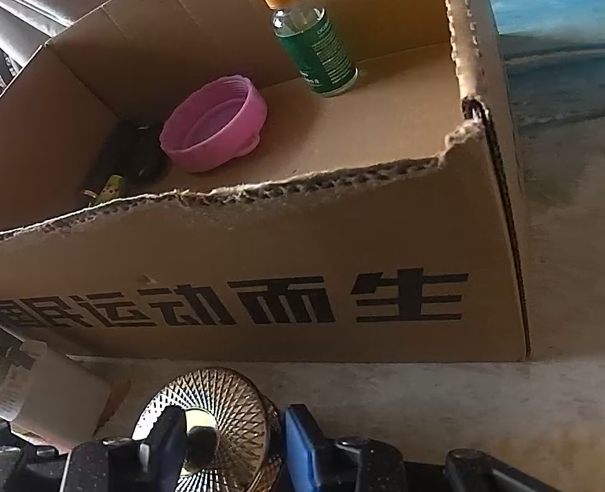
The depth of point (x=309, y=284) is 6.0in.
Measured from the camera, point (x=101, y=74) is 14.9in away.
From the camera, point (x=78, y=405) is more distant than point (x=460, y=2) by 4.7in.
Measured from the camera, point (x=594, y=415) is 6.0in away.
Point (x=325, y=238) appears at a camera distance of 5.0in.
